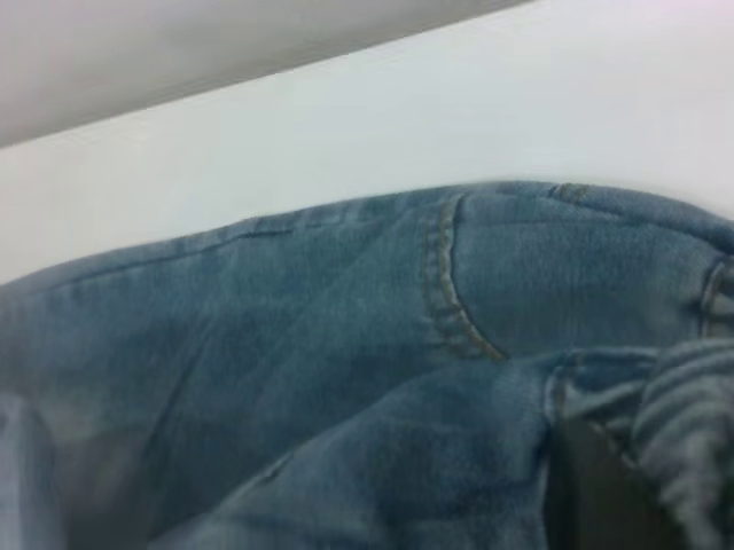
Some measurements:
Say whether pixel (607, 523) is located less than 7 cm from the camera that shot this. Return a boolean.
False
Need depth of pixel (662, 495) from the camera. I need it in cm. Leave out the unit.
10.2
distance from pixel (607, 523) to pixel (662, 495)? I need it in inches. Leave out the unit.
0.6
